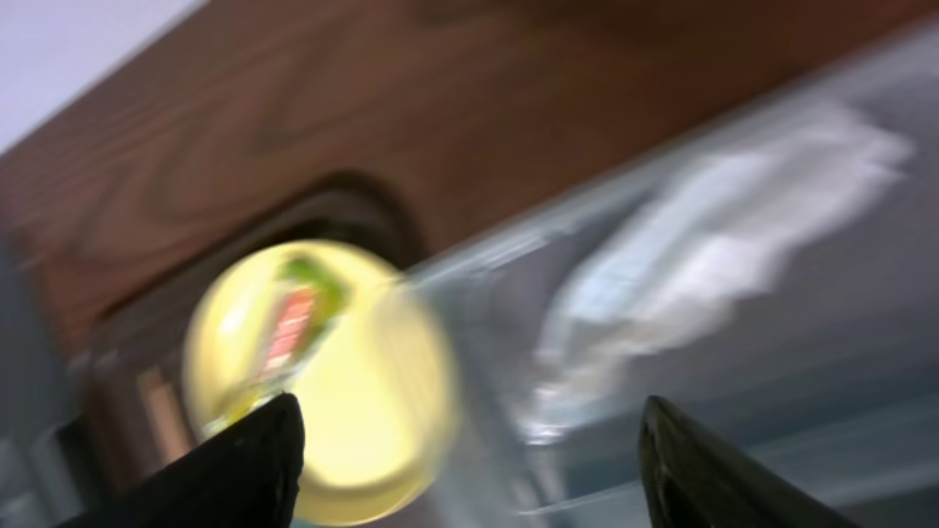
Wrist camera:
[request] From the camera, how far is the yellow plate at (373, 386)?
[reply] 31.1 centimetres
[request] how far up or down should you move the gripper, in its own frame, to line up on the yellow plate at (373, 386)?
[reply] Down by 13.2 centimetres
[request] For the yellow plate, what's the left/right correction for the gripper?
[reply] Left by 6.1 centimetres
